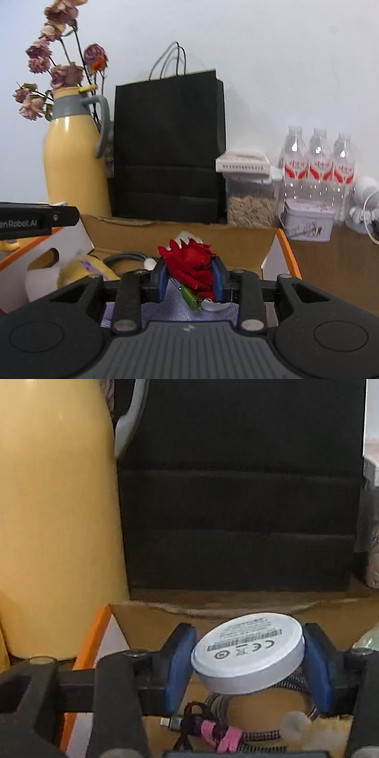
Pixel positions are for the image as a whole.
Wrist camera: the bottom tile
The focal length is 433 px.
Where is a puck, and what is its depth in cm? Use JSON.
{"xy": [248, 650], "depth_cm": 12.6}
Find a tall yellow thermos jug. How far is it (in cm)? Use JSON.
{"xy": [39, 500], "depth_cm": 28.8}
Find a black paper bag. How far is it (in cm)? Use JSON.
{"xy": [247, 431], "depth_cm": 42.1}
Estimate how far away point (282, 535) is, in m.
0.448
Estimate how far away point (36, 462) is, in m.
0.280
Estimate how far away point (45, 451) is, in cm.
28.2
